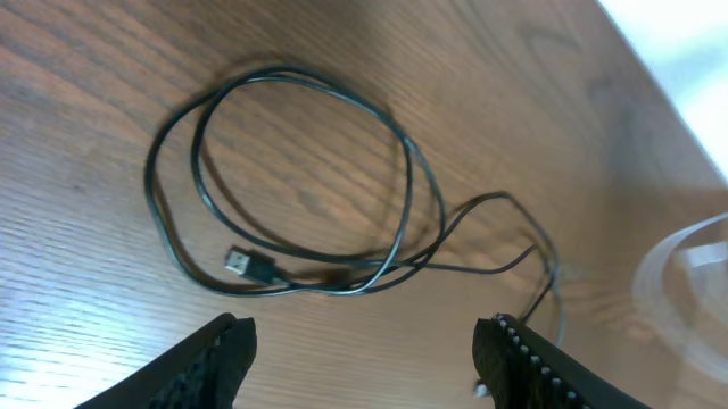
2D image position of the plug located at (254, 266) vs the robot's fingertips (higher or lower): higher
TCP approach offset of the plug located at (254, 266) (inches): 5.2
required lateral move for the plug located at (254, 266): left
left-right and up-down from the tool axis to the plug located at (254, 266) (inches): left by 2.9; down by 2.9
